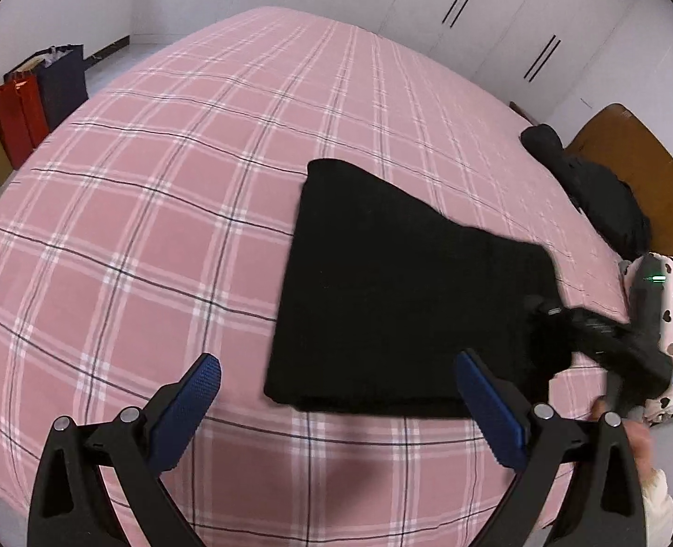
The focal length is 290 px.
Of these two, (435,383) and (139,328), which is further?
(435,383)

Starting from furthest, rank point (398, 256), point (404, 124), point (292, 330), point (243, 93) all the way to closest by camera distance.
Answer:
point (404, 124), point (243, 93), point (398, 256), point (292, 330)

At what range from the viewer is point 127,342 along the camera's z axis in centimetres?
16.8

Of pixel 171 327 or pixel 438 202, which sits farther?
pixel 438 202

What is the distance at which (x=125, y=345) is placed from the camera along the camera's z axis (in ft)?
0.543

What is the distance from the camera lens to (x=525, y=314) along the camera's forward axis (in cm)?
32.5

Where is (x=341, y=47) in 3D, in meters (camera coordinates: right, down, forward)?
(0.016, -0.669, 0.658)

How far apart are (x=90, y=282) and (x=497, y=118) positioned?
4.272 ft

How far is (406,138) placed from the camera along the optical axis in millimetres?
458

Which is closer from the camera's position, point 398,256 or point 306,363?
point 306,363

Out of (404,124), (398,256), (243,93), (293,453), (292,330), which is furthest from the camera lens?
(404,124)

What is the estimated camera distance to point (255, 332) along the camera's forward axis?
21.2cm

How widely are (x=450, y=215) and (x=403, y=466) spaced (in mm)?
327

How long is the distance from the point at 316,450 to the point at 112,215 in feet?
0.887

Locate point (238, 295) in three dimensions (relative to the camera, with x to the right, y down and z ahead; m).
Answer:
(-0.079, 0.018, 0.222)

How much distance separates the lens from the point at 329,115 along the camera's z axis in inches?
16.08

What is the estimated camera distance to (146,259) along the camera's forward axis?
0.203m

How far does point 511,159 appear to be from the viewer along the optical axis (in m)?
0.669

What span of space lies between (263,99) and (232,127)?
0.104 m

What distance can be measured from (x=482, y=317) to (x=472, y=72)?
2.280 meters

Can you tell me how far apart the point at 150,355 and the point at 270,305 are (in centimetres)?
10.6

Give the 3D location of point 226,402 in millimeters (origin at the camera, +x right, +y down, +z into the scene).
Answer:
(-78, 91, 178)

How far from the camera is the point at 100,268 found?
0.596 feet
